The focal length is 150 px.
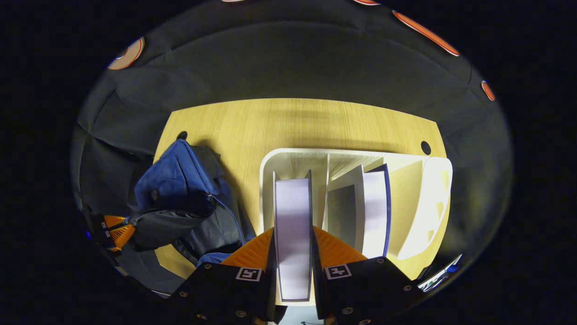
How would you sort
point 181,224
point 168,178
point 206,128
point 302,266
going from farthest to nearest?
point 206,128 > point 168,178 > point 181,224 > point 302,266

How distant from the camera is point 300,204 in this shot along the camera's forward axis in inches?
5.28

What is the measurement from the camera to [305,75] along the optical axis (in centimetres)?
28.6

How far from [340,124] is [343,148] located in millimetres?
80

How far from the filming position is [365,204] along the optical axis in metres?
0.116

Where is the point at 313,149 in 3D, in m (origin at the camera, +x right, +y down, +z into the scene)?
(0.030, -0.017, 0.174)

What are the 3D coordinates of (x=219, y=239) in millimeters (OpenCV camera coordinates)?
(-163, 204, 277)

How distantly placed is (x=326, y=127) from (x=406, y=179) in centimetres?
25.8

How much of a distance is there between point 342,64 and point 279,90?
0.192 m

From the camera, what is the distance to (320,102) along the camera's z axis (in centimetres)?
41.0

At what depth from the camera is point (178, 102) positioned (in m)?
0.375

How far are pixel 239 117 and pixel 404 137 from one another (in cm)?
52.9

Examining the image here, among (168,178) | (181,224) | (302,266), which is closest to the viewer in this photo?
(302,266)

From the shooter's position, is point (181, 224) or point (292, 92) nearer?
point (181, 224)

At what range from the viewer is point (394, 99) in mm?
315

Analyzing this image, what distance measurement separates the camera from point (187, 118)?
17.35 inches

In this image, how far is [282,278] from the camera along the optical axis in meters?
0.105

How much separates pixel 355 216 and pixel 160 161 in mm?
412

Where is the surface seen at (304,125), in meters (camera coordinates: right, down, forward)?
(0.043, -0.115, 0.397)

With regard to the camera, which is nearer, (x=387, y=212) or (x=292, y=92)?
(x=387, y=212)

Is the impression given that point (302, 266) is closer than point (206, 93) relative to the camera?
Yes

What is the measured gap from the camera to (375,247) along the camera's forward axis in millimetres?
103

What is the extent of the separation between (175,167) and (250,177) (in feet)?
0.646
